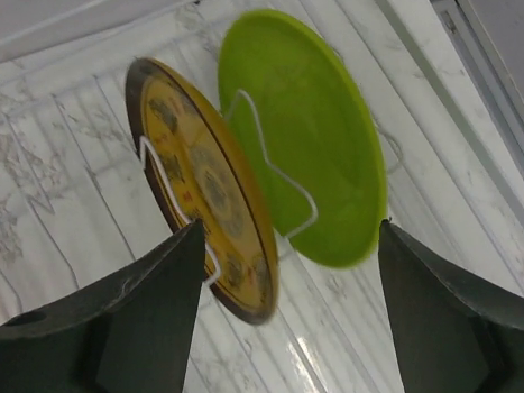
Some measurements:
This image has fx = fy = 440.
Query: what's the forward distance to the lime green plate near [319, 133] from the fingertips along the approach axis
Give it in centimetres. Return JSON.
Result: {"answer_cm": 8.1}
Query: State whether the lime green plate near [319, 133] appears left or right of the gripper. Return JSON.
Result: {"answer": "right"}
